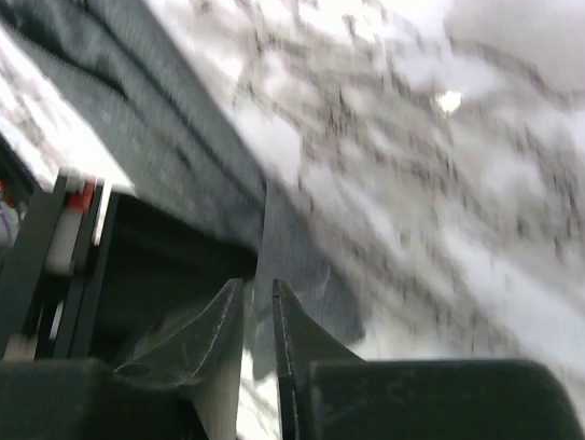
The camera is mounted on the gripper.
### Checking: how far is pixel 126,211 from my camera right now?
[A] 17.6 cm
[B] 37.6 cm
[A]

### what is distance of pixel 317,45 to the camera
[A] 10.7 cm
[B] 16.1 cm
[B]

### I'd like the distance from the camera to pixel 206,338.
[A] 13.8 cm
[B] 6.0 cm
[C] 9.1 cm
[C]

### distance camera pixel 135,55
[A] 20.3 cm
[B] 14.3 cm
[A]

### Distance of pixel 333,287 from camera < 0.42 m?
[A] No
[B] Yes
[B]

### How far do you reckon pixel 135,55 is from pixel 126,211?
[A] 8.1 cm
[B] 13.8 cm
[A]

